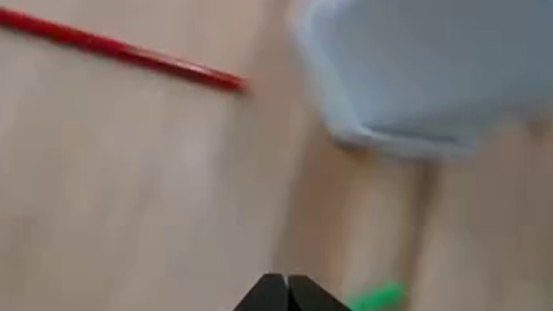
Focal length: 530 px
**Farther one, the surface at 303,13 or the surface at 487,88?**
The surface at 303,13.

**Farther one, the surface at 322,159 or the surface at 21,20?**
The surface at 322,159.

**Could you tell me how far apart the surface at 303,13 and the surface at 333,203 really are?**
Around 10.0 centimeters.

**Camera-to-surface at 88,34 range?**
Around 24.9 centimeters.

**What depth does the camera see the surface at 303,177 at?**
Around 27.6 centimeters.

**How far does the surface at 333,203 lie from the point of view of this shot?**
Around 27.9 centimeters.

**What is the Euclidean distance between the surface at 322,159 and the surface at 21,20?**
Around 16.1 centimeters.

